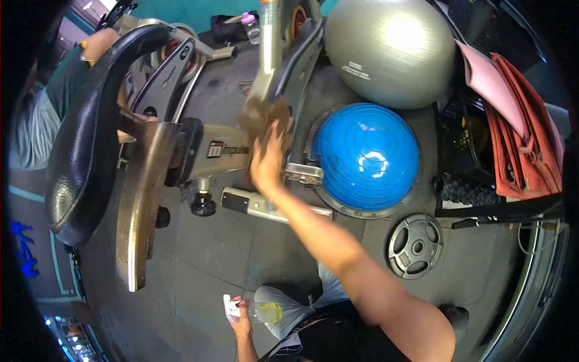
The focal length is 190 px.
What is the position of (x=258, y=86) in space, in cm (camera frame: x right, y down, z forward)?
(-9.2, -25.0, 44.6)

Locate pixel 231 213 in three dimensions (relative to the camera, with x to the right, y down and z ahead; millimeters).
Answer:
(-309, 169, 905)

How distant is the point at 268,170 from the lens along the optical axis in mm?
412

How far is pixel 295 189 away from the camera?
869 mm

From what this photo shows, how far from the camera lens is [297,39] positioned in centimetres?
55.7

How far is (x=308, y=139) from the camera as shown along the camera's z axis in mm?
846

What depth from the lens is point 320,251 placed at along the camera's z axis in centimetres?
35.6

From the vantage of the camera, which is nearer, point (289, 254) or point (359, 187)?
point (359, 187)

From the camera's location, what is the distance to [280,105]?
0.465m

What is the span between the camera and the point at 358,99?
0.840 m

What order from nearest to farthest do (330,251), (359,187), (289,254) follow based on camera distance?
1. (330,251)
2. (359,187)
3. (289,254)

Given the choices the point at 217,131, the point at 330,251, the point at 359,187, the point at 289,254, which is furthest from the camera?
the point at 289,254

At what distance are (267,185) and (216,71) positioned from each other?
1.279 metres

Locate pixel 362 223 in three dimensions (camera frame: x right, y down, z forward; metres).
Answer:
(0.310, 0.191, 0.774)

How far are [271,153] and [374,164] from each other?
42.2 centimetres

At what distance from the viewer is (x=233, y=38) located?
110.8 cm

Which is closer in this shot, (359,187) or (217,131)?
(217,131)

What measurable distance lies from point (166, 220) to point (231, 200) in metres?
0.588

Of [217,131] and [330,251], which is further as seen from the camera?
[330,251]

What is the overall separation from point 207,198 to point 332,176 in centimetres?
48.9

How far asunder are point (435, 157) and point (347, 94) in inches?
23.05

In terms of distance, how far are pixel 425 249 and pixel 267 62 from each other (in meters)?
0.974

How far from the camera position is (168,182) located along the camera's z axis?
234 mm
